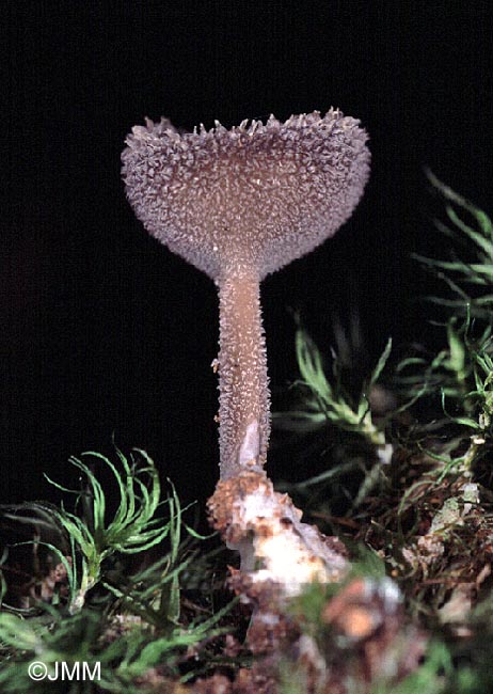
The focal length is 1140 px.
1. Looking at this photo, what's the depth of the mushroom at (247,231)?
about 4.5 in
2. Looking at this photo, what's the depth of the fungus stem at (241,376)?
about 4.6 in
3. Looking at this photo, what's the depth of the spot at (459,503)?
about 4.2 in
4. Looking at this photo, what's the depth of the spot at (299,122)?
about 4.2 in
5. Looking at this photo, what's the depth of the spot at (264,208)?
about 4.4 in
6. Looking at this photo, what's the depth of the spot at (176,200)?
about 4.4 in
